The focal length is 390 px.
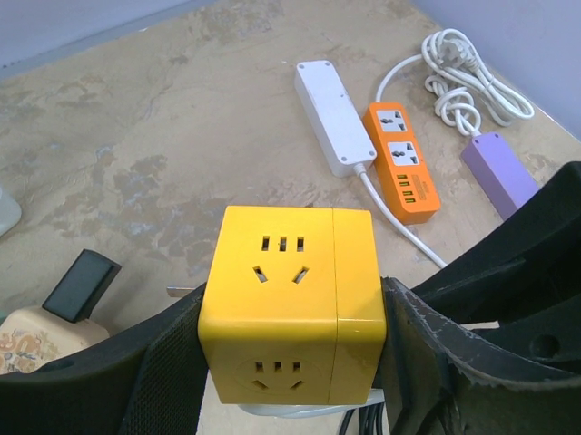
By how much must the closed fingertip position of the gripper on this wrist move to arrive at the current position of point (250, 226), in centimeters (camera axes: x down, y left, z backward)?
(-2.2, 2.0, -0.2)

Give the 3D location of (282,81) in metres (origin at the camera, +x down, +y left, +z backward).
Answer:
(-0.181, 0.009, -0.520)

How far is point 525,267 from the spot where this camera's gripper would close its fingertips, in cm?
9.2

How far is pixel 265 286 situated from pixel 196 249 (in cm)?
28.1

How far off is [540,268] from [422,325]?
0.09m

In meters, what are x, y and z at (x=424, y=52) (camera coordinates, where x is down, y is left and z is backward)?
(-0.218, -0.177, -0.500)

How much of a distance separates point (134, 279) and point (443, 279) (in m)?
0.30

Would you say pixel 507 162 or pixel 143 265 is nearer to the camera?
pixel 143 265

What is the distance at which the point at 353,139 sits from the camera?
0.45m

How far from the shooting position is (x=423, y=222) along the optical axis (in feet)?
1.48

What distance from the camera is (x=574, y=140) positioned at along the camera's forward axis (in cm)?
56.2

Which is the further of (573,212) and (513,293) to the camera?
(513,293)

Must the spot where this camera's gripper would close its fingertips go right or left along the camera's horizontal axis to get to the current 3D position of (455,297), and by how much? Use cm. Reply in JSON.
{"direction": "right", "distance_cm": 6.8}

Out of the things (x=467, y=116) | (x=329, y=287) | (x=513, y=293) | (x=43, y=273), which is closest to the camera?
(x=329, y=287)

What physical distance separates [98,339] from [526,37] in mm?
707

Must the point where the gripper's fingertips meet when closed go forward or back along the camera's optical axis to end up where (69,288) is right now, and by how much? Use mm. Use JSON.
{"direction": "forward", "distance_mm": 146}

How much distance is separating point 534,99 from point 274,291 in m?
0.69

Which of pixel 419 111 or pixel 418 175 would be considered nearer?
pixel 418 175

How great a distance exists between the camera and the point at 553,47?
1.869 ft

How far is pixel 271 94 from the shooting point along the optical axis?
506 millimetres

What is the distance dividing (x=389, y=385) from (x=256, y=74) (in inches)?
18.54

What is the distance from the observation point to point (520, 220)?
0.489 feet

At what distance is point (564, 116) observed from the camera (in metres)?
0.61

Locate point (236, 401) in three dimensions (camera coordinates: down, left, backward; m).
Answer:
(0.068, 0.020, -0.146)

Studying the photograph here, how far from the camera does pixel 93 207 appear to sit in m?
0.40

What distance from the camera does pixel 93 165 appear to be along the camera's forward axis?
1.388ft

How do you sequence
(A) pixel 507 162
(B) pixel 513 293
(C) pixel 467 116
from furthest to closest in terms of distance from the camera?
(C) pixel 467 116 > (A) pixel 507 162 > (B) pixel 513 293
